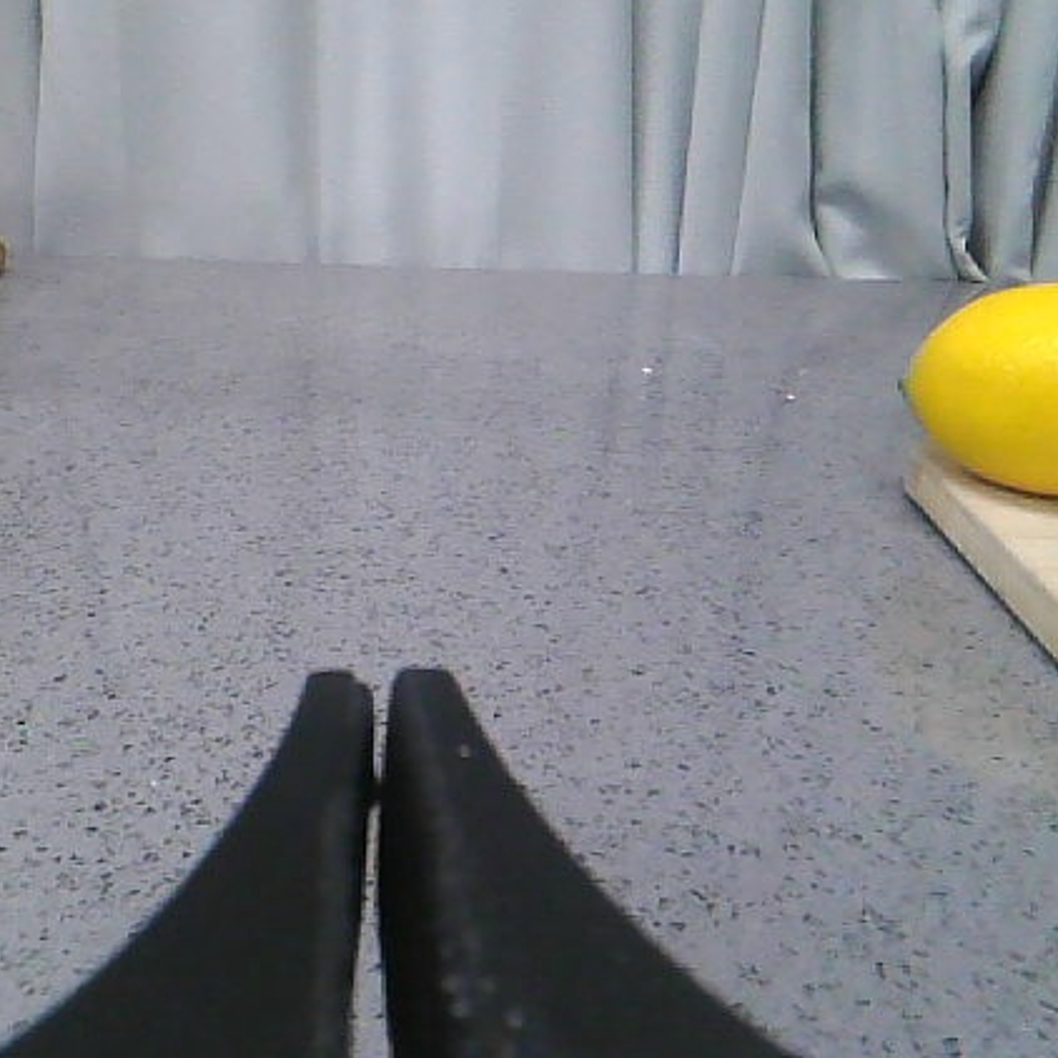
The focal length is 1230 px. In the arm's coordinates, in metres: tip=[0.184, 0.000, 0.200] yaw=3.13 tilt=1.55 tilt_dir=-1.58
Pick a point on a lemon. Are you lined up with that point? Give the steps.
Lemon: pixel (1046, 382)
Spot straight below the gripper: below the picture
Gap right in the picture ≈ 0.197 m
Gap up in the picture ≈ 0.245 m
Picture right, in the arm's axes = (cos(yaw), sin(yaw)) = (cos(3.13), sin(3.13)) = (-1.000, 0.012)
Picture up, in the arm's axes = (-sin(yaw), cos(yaw)) = (-0.012, -1.000)
Move = gap right × picture right + gap up × picture up = 0.197 × (-1.000, 0.012) + 0.245 × (-0.012, -1.000) = (-0.200, -0.243) m
Target = tip + move = (0.184, 0.000) + (-0.200, -0.243) = (-0.016, -0.243) m
Length of the move = √((-0.200)² + (-0.243)²) = 0.315 m
Lined up (within 0.02 m)? 0.315 ≥ 0.02, so no
